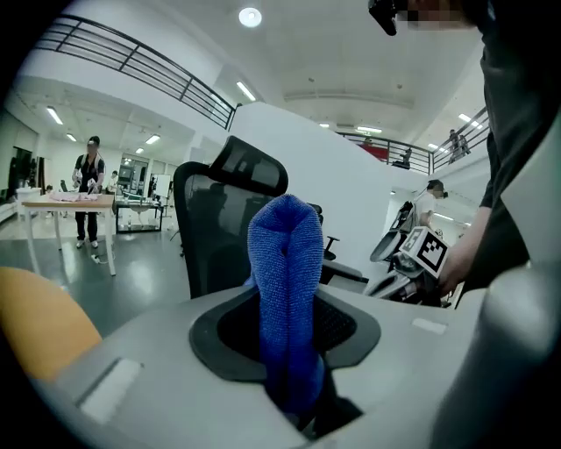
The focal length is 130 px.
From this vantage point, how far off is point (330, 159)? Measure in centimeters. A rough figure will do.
It's roughly 223 centimeters from the lens.

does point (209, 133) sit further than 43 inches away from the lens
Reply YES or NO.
YES

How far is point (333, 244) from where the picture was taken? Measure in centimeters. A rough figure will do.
The depth is 226 centimeters.

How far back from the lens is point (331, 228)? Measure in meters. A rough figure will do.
I'd say 2.27 meters.

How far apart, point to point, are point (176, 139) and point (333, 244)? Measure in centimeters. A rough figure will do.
Somewhere around 477 centimeters.

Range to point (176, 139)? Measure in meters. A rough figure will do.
That's 2.80 meters.

